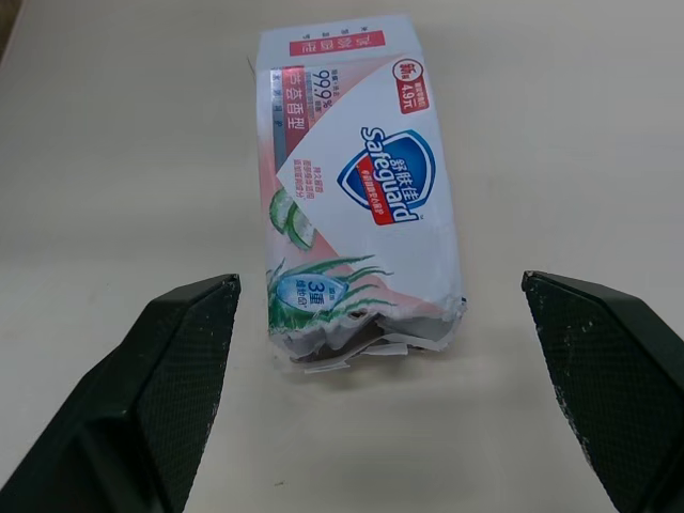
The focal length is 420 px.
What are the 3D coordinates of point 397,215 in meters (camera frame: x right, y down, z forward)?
(0.014, -0.011, 0.115)

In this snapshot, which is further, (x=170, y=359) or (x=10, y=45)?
(x=10, y=45)

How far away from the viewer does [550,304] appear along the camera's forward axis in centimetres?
9.1

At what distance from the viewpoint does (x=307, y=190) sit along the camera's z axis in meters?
0.119

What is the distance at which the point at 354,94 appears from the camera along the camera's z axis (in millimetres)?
131

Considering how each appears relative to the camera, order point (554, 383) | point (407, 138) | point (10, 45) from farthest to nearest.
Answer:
point (10, 45)
point (407, 138)
point (554, 383)

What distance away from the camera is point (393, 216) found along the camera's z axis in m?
0.115

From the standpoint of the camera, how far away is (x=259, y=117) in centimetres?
13.0

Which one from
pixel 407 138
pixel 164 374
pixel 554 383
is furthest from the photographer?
pixel 407 138

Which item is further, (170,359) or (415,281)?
(415,281)

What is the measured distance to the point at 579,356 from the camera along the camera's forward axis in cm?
7.8

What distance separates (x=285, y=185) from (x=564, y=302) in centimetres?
7.7

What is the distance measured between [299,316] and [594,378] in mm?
64

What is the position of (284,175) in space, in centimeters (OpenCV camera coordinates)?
(-1.8, -2.4, 12.2)

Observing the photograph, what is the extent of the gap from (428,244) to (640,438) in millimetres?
62

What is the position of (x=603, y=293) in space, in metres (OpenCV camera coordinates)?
(0.049, 0.007, 0.078)

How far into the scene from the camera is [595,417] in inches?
2.87

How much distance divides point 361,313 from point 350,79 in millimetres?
77

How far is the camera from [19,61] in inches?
7.68

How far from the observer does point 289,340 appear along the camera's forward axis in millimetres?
104

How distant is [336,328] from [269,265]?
0.081ft

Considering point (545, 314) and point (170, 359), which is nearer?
point (170, 359)

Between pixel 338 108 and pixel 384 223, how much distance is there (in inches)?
1.66
